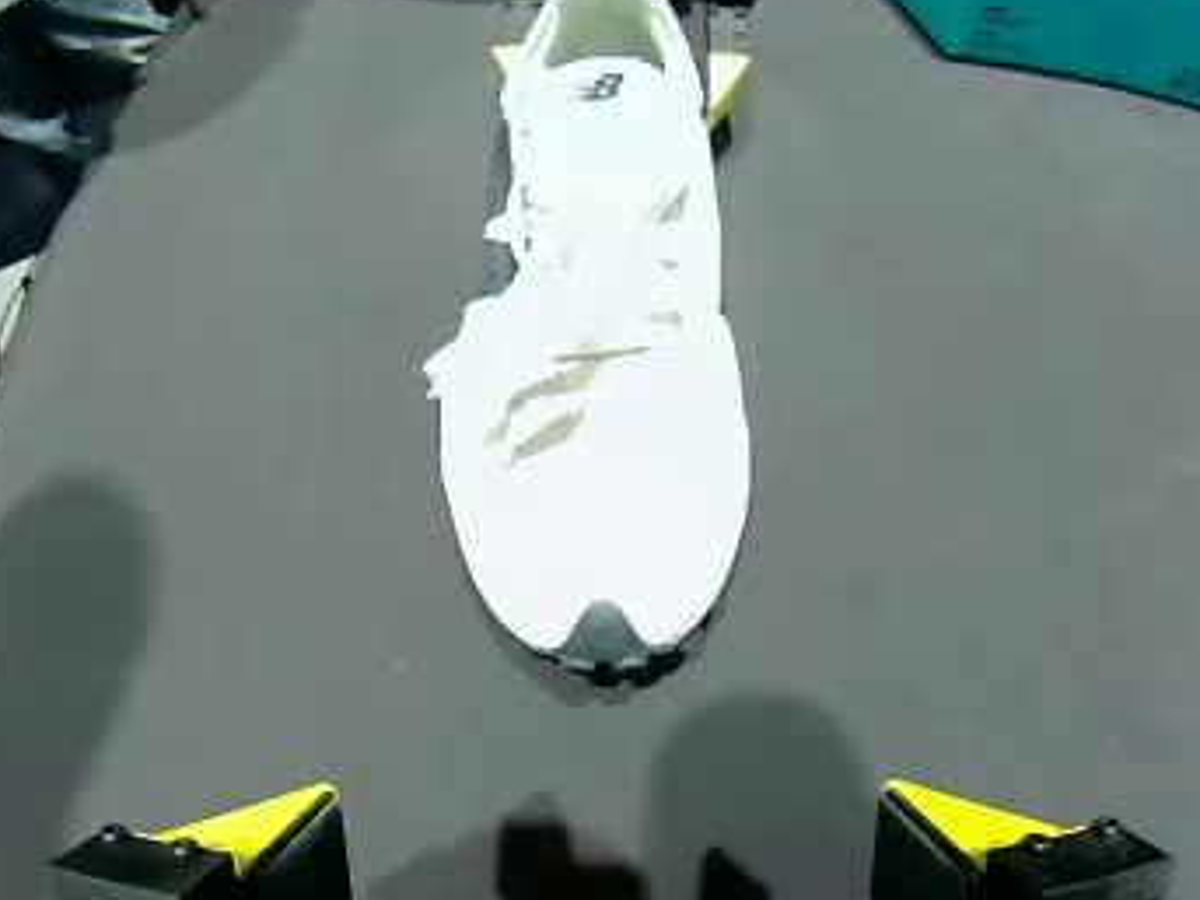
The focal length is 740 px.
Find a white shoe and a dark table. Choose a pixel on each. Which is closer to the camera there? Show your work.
White shoe: pixel (589, 358), depth ≈ 21.7 cm
Dark table: pixel (1051, 323), depth ≈ 30.6 cm
Compare the depths: 21.7 < 30.6
Closer: white shoe
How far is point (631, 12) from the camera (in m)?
0.23
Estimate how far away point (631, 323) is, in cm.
21.8
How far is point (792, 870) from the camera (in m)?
0.22
